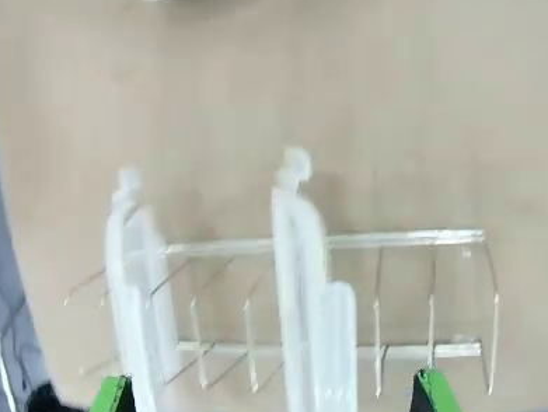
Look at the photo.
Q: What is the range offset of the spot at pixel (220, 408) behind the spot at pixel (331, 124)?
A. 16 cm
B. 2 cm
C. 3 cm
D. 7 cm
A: D
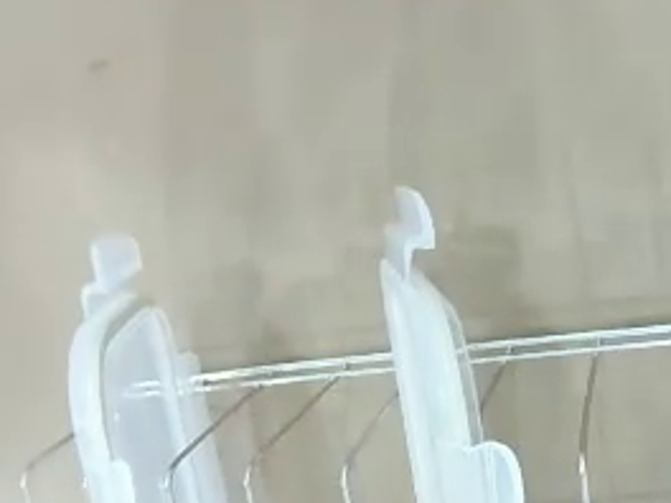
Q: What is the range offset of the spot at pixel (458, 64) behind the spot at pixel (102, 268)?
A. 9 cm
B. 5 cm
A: B
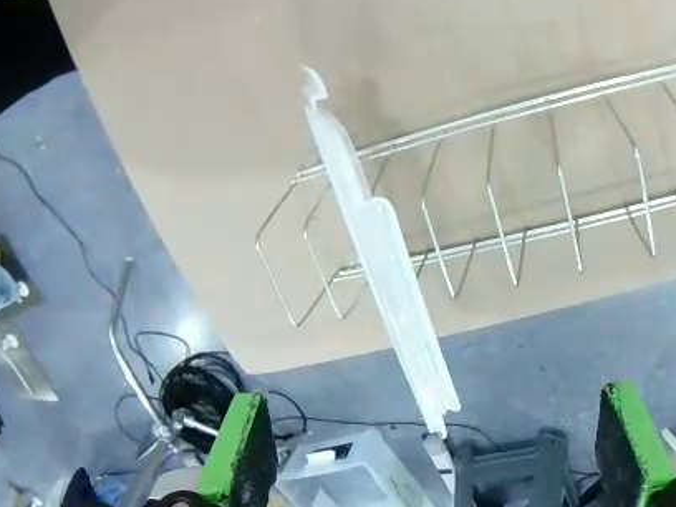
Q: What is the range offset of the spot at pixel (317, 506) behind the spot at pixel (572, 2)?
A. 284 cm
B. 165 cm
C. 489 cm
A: B
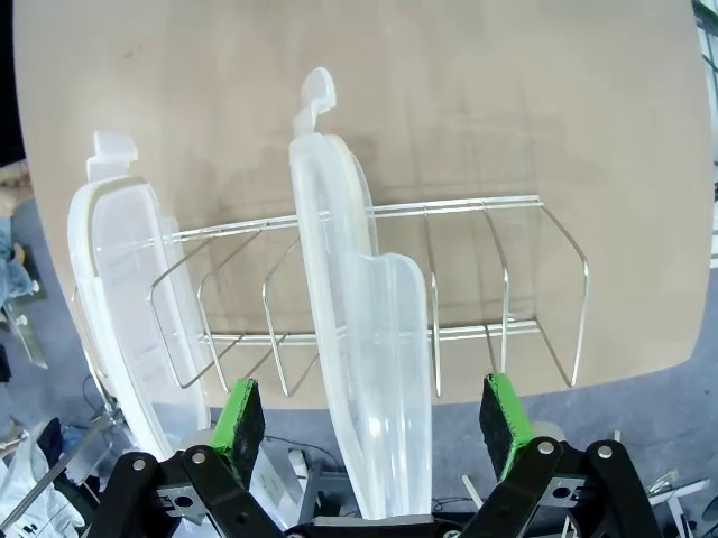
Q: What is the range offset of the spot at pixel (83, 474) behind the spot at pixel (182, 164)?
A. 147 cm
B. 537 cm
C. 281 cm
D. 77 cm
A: A
